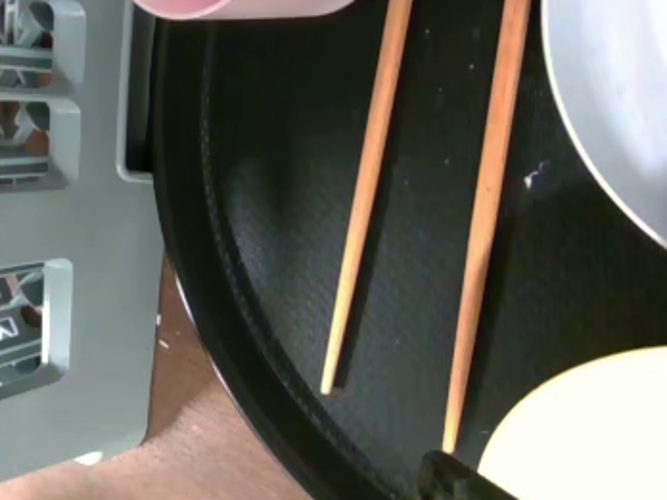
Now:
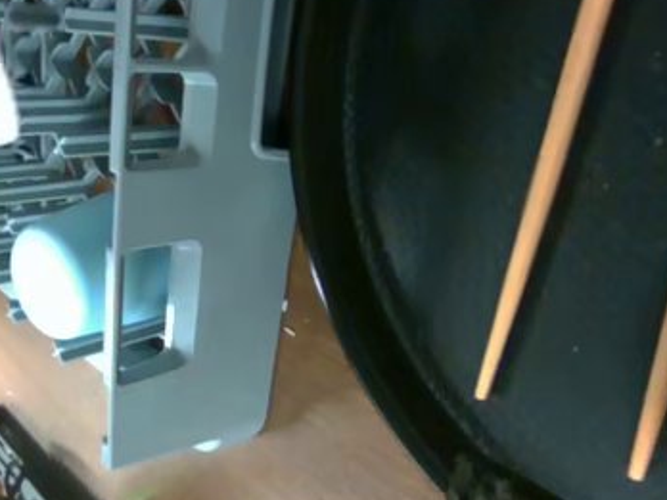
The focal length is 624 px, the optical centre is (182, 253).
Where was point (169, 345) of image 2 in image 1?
[46, 360]
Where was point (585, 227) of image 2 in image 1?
[397, 234]
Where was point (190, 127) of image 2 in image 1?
[57, 152]
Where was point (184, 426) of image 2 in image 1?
[64, 438]
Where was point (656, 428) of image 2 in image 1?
[460, 405]
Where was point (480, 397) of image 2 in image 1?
[325, 391]
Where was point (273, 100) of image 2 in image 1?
[136, 127]
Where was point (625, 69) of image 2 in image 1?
[417, 101]
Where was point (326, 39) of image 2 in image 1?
[181, 72]
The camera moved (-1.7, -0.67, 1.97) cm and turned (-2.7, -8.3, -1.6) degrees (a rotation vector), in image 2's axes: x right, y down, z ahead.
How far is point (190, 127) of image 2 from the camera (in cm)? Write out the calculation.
Same point in image 1: (57, 152)
Lens distortion: small
Without the rotation = (57, 152) rotated by (2.7, 8.3, 1.6) degrees = (152, 121)
Shift in x = 152 - 190 = -38 px
Pixels from centre = 152 - 182 = -30 px
Depth = (focal length * move right - pixels from centre * move ahead) / shift = (624 * (-1.7) - (-30) * 1.97) / (-38) = (-1060.8 - (-59.1)) / (-38) = -1001.7 / (-38) = 26.4 cm
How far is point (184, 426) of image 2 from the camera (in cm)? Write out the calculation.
Same point in image 1: (64, 438)
Lens distortion: small
Without the rotation = (64, 438) rotated by (2.7, 8.3, 1.6) degrees = (152, 402)
Shift in x = 152 - 184 = -32 px
Pixels from centre = 152 - 182 = -30 px
Depth = (focal length * move right - pixels from centre * move ahead) / shift = (624 * (-1.7) - (-30) * 1.97) / (-32) = (-1060.8 - (-59.1)) / (-32) = -1001.7 / (-32) = 31.3 cm
